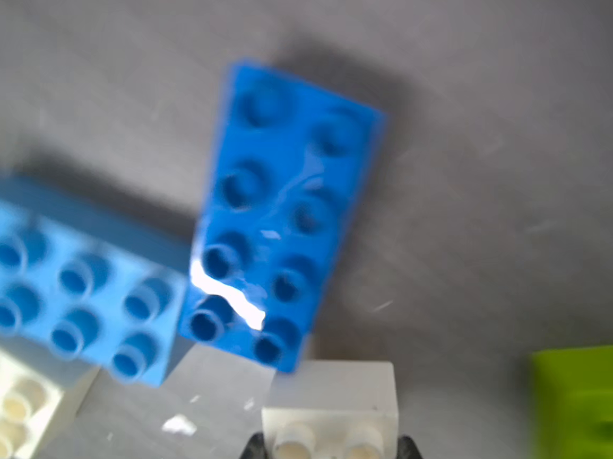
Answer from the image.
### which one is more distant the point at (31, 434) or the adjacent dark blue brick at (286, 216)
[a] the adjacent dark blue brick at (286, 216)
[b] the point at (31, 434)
[b] the point at (31, 434)

